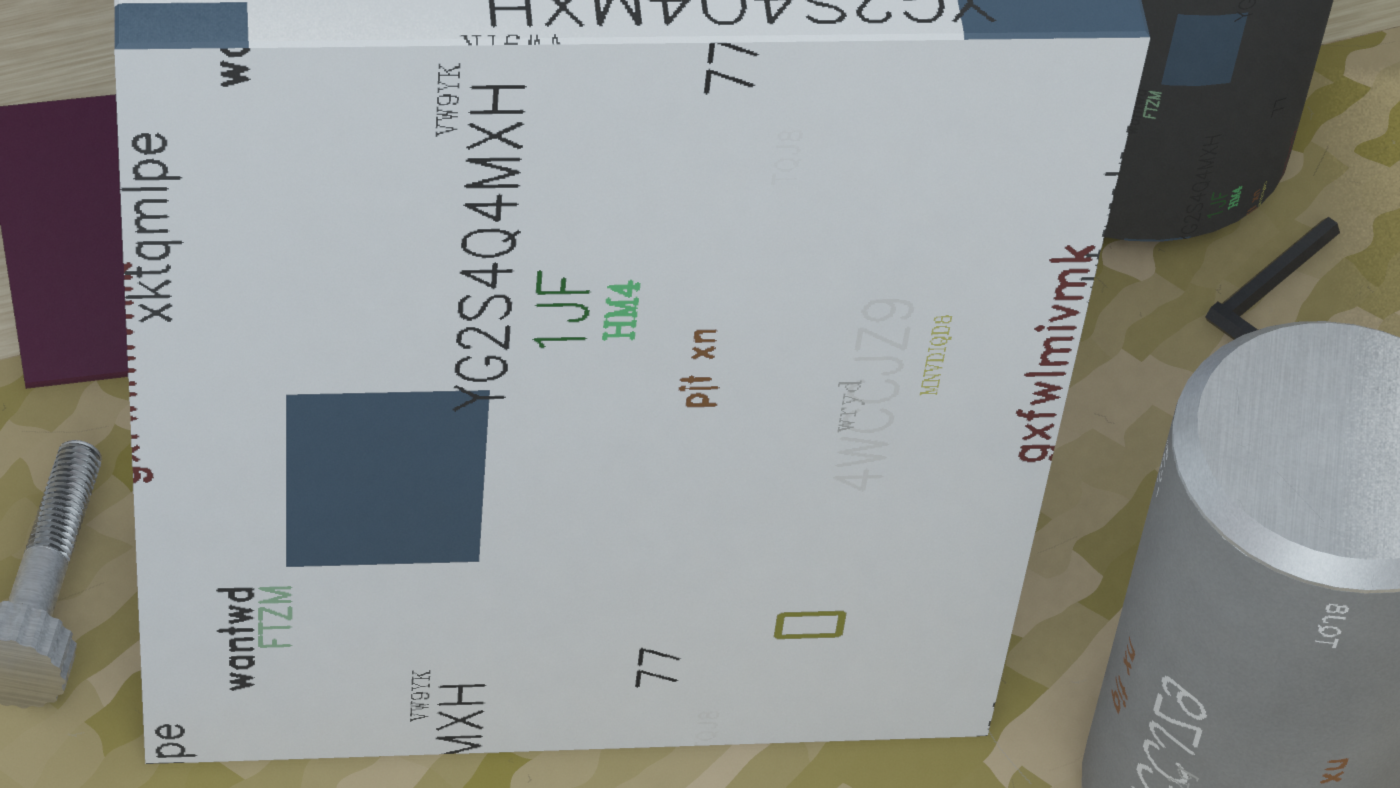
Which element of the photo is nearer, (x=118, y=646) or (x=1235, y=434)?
(x=1235, y=434)

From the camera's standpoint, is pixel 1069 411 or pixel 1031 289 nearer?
pixel 1031 289

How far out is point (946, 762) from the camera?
0.856m

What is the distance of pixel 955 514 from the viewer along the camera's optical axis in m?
0.799

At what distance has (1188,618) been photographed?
2.535ft

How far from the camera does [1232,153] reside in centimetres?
93.2

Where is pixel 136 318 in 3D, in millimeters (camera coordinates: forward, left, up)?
(731, 102, 14)

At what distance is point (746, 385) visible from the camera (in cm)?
76.2

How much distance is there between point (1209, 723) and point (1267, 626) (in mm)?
36

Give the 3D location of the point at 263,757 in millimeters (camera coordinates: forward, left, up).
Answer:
(840, 91, -76)

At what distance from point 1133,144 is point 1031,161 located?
20.8cm

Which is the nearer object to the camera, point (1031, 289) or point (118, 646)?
point (1031, 289)

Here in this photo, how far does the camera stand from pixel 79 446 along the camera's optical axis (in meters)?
0.871

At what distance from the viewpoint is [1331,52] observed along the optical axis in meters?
1.005

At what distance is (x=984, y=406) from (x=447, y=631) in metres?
0.122

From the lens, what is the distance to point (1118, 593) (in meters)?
0.889

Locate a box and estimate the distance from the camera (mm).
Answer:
[598,361], 753 mm

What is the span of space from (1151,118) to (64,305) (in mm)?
251
